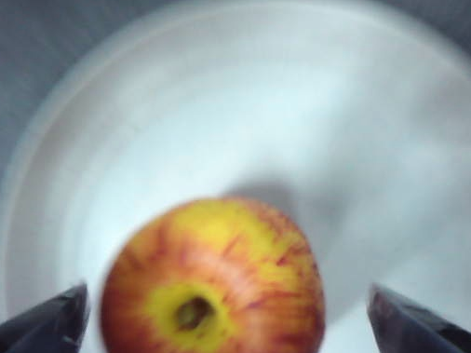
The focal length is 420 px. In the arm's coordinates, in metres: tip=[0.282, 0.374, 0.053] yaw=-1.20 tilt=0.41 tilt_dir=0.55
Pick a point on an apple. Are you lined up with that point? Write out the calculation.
Apple: pixel (214, 304)
Where the gripper would land: (230, 295)
Error right in the picture ~ -0.002 m
Error up in the picture ~ 0.002 m
Picture right, in the arm's axes = (cos(yaw), sin(yaw)) = (cos(-1.20), sin(-1.20)) = (0.362, -0.932)
Picture up, in the arm's axes = (-sin(yaw), cos(yaw)) = (0.932, 0.362)
Move = error right * picture right + error up * picture up = -0.002 * (0.362, -0.932) + 0.002 * (0.932, 0.362) = (0.001, 0.003) m
Goal = tip + move = (0.282, 0.374) + (0.001, 0.003) = (0.283, 0.377) m
Length of the move = sqrt(0.001**2 + 0.003**2) = 0.003 m
Lined up (within 0.02 m)? 0.003 < 0.02, so yes
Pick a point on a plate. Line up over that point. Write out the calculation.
Plate: pixel (323, 107)
Where the gripper would land: (230, 295)
Error right in the picture ~ 0.034 m
Error up in the picture ~ 0.069 m
Picture right, in the arm's axes = (cos(yaw), sin(yaw)) = (cos(-1.20), sin(-1.20)) = (0.362, -0.932)
Picture up, in the arm's axes = (-sin(yaw), cos(yaw)) = (0.932, 0.362)
Move = error right * picture right + error up * picture up = 0.034 * (0.362, -0.932) + 0.069 * (0.932, 0.362) = (0.077, -0.007) m
Goal = tip + move = (0.282, 0.374) + (0.077, -0.007) = (0.359, 0.367) m
Length of the move = sqrt(0.077**2 + (-0.007)**2) = 0.077 m
Lined up already (within 0.02 m)? 0.077 >= 0.02, so no
